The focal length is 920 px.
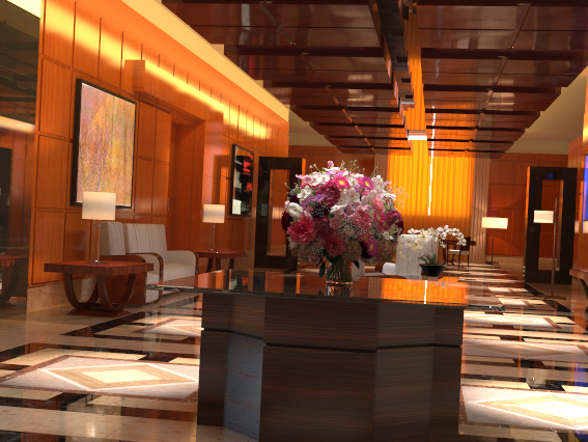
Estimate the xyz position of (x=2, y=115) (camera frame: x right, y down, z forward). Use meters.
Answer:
(-2.75, -0.99, 8.65)

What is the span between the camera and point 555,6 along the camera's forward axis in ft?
29.6

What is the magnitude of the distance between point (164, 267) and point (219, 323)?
7.40 meters

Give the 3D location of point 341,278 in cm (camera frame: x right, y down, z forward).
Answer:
(25, 30, 481)

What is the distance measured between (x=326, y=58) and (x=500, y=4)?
12.1 ft

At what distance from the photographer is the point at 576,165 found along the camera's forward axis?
23.2m

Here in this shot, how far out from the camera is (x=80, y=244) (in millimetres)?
10854

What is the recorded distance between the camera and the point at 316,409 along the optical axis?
421 centimetres

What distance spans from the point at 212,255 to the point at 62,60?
4.67 m

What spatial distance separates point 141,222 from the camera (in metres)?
13.1

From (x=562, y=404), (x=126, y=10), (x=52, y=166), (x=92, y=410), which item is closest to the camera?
(x=92, y=410)

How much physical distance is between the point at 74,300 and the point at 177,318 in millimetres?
1078

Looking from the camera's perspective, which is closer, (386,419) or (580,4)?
(386,419)

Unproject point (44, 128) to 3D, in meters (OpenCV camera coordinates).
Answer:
(-2.64, -0.98, 9.70)

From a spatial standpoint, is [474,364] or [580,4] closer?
[474,364]

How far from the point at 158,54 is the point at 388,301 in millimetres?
10170

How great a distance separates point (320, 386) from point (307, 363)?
121 mm

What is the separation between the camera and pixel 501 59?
11916mm

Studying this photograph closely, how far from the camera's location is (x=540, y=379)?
672cm

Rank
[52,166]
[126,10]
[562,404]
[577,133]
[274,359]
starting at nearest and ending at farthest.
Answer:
[274,359] < [562,404] < [52,166] < [126,10] < [577,133]

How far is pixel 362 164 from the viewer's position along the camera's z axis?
31883 mm

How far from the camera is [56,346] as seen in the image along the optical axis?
7.20 m

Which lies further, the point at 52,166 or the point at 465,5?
the point at 52,166
